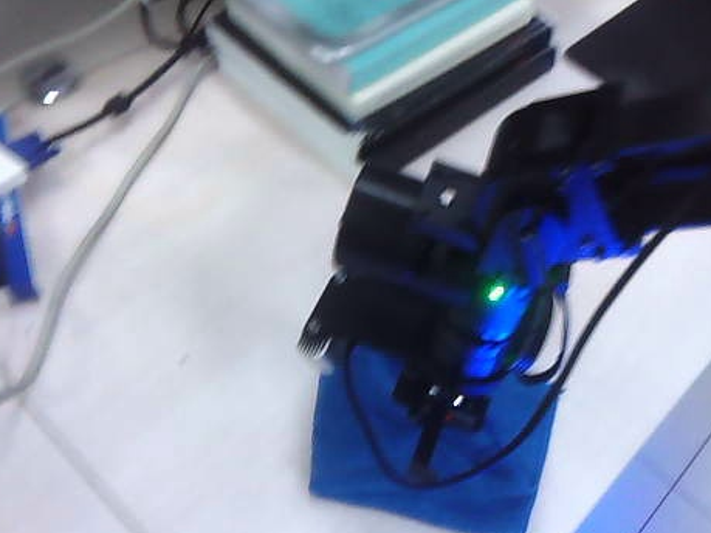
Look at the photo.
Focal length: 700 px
The spot at pixel (58, 385) appears at a camera distance of 52.3 cm.
Between the spot at pixel (298, 226) and the spot at pixel (75, 532), the lens is nearest to the spot at pixel (75, 532).
The spot at pixel (143, 402) sits 51.9 cm from the camera.
A string stretched from the spot at pixel (253, 247) to the spot at pixel (58, 385) would measure 18.3 cm.
